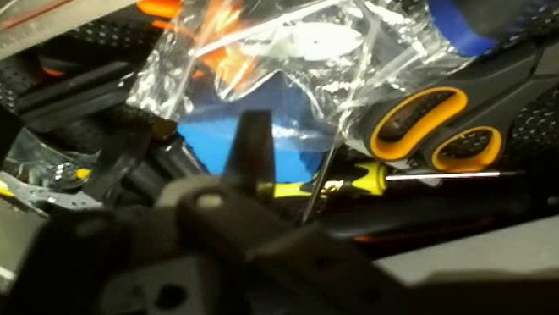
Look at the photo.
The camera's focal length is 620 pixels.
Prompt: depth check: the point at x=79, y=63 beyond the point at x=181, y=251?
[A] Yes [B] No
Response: [A]

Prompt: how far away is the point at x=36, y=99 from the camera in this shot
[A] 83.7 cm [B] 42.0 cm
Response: [B]

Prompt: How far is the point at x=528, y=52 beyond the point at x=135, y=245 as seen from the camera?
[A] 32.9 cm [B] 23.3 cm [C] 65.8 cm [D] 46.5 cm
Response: [B]

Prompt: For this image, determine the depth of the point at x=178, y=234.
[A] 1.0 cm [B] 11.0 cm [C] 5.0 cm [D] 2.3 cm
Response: [B]

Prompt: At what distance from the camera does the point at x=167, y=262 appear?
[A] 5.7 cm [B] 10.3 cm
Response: [B]

